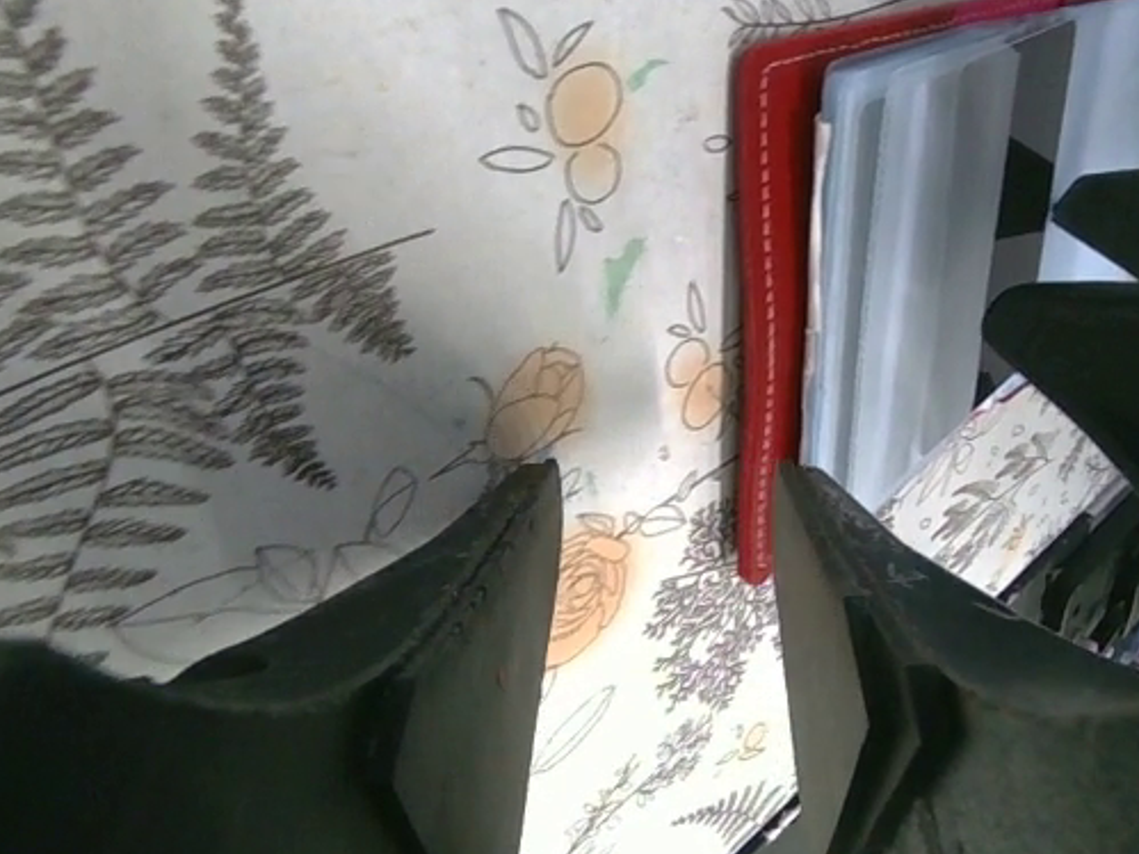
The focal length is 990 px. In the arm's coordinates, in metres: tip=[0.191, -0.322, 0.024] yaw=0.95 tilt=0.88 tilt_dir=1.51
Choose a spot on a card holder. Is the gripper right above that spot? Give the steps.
Card holder: at (765, 263)
Spot straight below the gripper: (598, 450)
Error right in the picture ≈ 0.034 m
Error up in the picture ≈ 0.025 m
Picture right, in the arm's axes = (cos(yaw), sin(yaw)) = (cos(0.95), sin(0.95)) = (0.582, 0.813)
Picture up, in the arm's axes = (-sin(yaw), cos(yaw)) = (-0.813, 0.582)
Move = error right * picture right + error up * picture up = 0.034 * (0.582, 0.813) + 0.025 * (-0.813, 0.582) = (-0.001, 0.042) m
Goal = tip + move = (0.191, -0.322) + (-0.001, 0.042) = (0.190, -0.280) m
Length of the move = sqrt((-0.001)^2 + 0.042^2) = 0.042 m
Lined up (within 0.02 m)? 0.042 >= 0.02, so no
